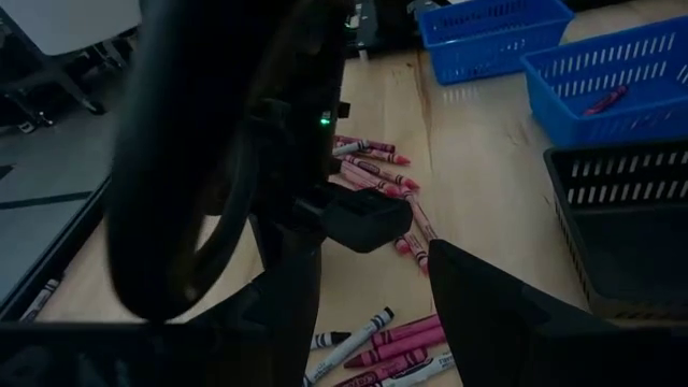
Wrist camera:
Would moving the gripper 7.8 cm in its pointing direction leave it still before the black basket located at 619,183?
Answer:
Yes
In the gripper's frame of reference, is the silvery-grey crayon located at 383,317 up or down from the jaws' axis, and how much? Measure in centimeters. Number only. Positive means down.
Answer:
10.3
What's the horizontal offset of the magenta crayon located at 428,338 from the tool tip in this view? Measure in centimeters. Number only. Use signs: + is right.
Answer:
4.2
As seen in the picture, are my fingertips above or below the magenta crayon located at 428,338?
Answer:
Above
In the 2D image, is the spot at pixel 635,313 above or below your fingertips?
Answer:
Below
